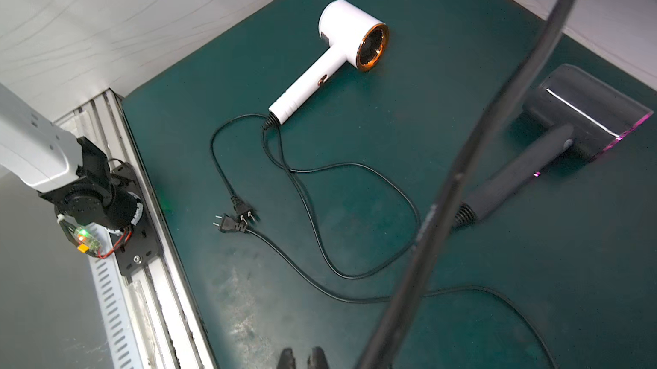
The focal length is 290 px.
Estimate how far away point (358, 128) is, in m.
0.491
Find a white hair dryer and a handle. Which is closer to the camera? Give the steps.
White hair dryer: at (354, 33), depth: about 47.9 cm
Handle: at (545, 149), depth: about 37.7 cm
Depths: 37.7 < 47.9
Answer: handle
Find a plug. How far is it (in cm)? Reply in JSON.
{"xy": [229, 225], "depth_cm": 45.6}
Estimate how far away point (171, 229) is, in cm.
48.5
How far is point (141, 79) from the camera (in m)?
0.651
